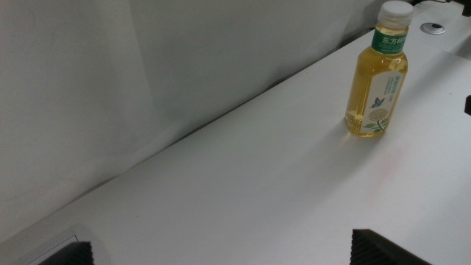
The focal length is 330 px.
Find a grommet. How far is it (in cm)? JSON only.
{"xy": [432, 27], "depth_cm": 71.4}
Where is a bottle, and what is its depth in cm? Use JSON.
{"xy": [377, 81], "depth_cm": 45.1}
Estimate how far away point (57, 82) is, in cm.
35.4
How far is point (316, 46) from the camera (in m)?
0.667
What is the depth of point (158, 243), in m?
0.434
